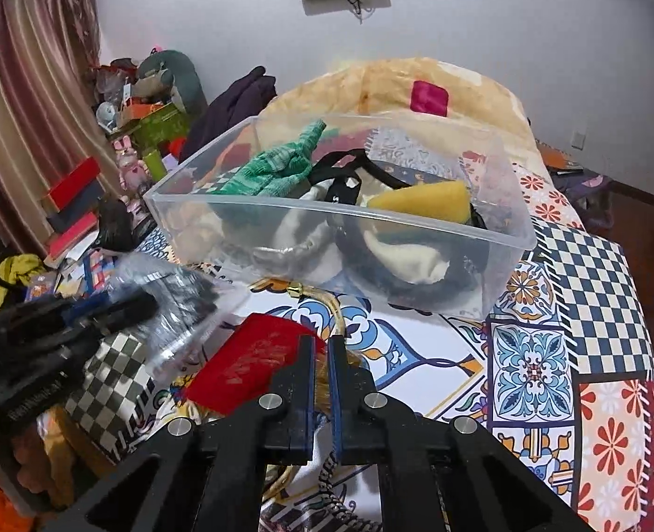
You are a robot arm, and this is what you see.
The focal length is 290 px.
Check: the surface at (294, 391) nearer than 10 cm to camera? yep
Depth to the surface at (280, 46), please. 117.8 cm
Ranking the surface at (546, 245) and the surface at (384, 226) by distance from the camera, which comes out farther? the surface at (546, 245)
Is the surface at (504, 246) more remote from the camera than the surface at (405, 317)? nope
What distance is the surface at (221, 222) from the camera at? 18.0 cm
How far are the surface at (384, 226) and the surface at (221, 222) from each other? 10.5 cm
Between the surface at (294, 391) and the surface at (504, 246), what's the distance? 11.2 cm
